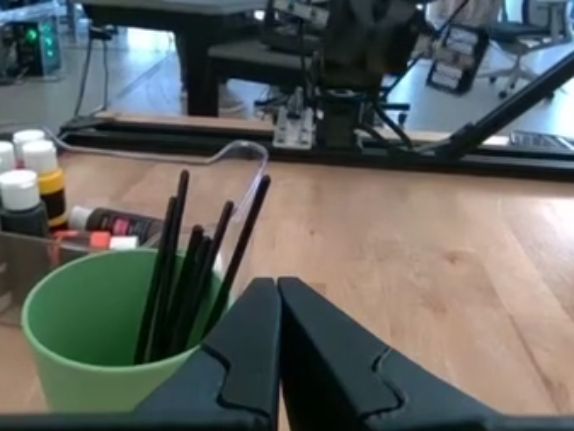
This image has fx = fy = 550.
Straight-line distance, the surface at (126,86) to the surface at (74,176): three hundred seventy-three centimetres.
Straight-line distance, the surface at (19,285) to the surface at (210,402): thirty-seven centimetres.
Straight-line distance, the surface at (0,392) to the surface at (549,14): five hundred fifty-four centimetres.
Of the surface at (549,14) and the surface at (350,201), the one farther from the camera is the surface at (549,14).
